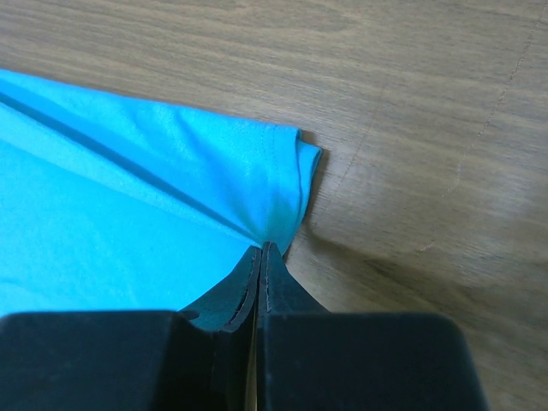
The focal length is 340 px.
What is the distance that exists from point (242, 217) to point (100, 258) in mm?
130

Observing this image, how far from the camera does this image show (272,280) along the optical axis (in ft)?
0.328

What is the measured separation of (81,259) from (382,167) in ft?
0.758

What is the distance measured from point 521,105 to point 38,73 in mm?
345

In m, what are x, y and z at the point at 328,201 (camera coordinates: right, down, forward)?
(0.027, -0.003, 0.172)

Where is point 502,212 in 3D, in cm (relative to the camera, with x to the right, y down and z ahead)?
(9.4, 0.2, 13.8)

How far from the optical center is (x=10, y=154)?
0.292 m

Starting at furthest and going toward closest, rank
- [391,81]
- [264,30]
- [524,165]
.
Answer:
[264,30]
[391,81]
[524,165]

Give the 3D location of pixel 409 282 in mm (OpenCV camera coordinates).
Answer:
(62, 35, 156)

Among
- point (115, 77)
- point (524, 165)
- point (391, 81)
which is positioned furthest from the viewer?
point (115, 77)

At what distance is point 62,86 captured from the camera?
257 millimetres

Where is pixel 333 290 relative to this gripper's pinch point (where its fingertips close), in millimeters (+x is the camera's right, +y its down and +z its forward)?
(35, 23, 23)

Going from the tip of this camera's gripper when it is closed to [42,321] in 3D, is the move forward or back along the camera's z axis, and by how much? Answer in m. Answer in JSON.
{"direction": "back", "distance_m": 0.115}

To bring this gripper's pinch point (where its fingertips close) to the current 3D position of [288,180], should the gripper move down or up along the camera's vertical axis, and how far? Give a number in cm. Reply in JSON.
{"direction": "up", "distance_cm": 3.3}

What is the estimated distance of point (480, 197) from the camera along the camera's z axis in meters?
0.142

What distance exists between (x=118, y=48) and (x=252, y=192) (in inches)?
6.09

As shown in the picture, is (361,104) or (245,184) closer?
(361,104)

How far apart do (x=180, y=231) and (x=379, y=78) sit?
14.4 cm

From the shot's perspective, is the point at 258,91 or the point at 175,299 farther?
the point at 175,299

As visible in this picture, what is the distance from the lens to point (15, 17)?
0.298 meters

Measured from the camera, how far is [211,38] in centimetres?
20.3

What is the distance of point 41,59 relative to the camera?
0.283 metres

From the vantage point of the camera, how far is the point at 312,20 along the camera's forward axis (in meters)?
0.174

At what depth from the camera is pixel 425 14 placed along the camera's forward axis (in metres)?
0.149

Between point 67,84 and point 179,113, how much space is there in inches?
4.70

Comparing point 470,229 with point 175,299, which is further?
point 175,299

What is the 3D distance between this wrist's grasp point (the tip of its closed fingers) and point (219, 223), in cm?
5.6
